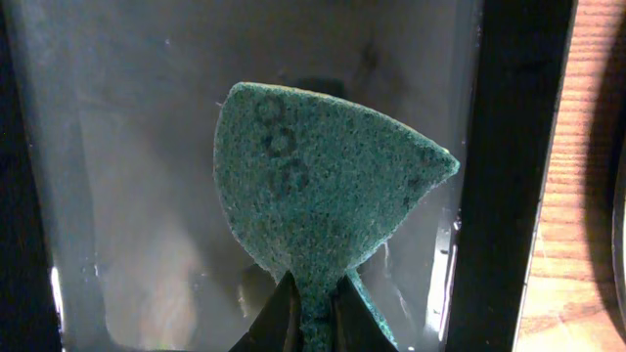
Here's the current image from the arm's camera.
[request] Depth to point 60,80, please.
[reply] Roughly 122 millimetres
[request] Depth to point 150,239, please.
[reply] Roughly 137 millimetres
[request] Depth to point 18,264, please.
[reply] Roughly 127 millimetres
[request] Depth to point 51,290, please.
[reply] Roughly 142 millimetres
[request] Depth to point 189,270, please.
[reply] Roughly 140 millimetres
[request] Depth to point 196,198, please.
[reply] Roughly 133 millimetres
